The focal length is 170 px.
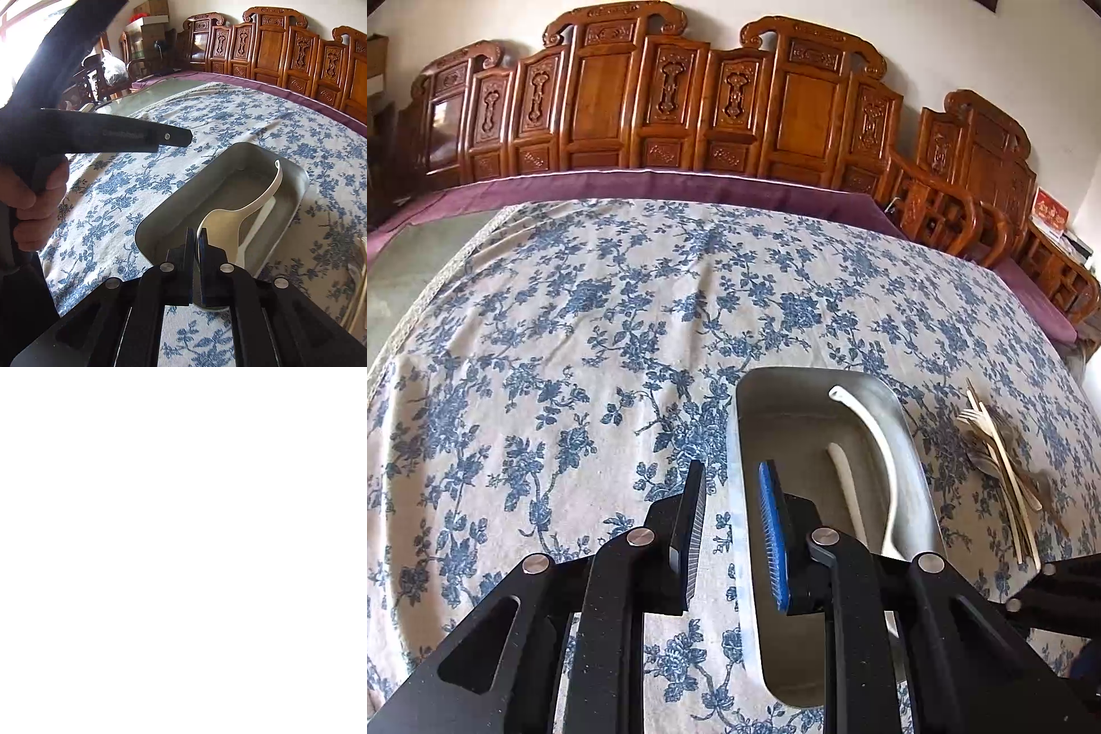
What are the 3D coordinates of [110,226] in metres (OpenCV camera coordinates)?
(-0.110, 0.063, 0.240)

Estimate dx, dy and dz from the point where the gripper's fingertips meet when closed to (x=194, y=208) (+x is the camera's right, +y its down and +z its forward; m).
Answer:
(0.005, -0.008, 0.109)

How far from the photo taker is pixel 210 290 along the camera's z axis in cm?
6.5

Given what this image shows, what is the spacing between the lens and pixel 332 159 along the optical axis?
0.27 metres

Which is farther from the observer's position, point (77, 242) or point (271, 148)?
point (271, 148)

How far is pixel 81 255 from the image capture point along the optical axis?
0.21 m

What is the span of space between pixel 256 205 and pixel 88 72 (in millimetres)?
1259

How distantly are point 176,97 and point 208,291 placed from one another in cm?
61.4

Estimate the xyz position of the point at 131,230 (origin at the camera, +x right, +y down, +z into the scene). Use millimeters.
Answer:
(-73, 64, 230)

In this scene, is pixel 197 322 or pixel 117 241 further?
pixel 117 241

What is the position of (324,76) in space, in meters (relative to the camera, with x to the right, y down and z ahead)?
(0.867, -0.702, 0.661)

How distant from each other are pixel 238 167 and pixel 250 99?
0.37 metres

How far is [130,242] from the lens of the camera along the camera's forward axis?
217 mm

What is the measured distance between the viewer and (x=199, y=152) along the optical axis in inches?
12.87

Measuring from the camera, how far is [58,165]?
9.8 cm

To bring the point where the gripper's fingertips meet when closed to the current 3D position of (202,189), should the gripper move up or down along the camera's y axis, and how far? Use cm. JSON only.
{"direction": "up", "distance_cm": 3.3}

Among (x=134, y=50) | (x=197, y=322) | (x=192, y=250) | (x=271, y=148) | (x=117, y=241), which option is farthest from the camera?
(x=134, y=50)

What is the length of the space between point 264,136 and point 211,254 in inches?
12.86

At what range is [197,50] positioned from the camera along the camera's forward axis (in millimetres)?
1327

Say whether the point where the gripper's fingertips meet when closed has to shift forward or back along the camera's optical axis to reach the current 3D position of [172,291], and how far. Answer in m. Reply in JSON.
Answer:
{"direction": "back", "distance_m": 0.061}

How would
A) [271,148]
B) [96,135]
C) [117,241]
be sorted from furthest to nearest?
[271,148]
[117,241]
[96,135]

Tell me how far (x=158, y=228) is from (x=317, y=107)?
1023 millimetres

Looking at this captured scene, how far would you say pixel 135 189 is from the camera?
284 mm

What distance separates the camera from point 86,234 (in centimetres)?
23.3

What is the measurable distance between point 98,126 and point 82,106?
121.3 cm

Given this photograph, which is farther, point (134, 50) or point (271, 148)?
point (134, 50)

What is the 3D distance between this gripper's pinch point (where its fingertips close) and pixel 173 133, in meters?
0.09
